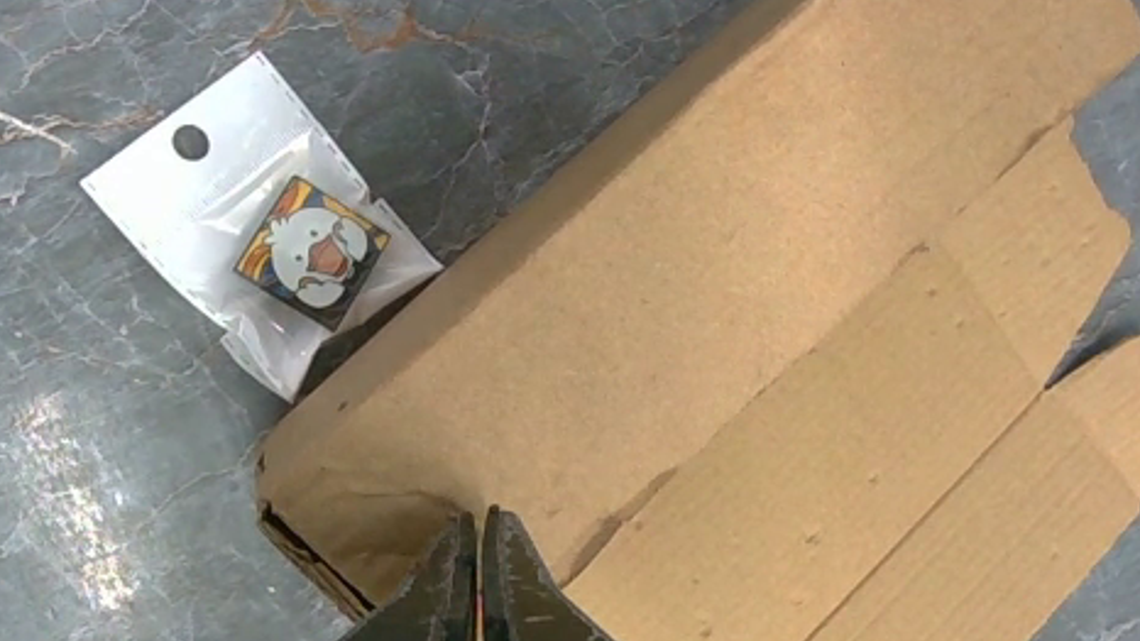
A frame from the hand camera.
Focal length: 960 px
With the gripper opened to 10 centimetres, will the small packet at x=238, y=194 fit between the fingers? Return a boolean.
True
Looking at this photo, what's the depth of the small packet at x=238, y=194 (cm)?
21.8
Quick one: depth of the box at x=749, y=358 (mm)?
161
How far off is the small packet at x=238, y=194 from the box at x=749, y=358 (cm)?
12.3
